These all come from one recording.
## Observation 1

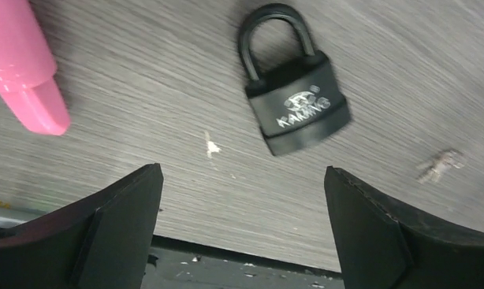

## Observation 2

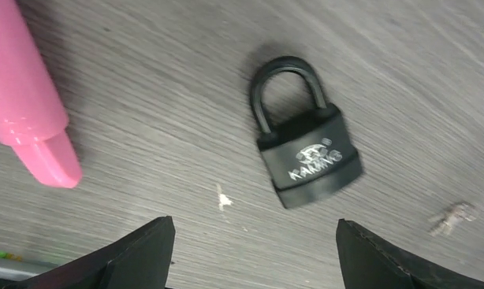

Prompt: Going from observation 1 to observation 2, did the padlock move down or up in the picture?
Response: down

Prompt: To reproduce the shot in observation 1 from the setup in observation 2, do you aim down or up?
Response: down

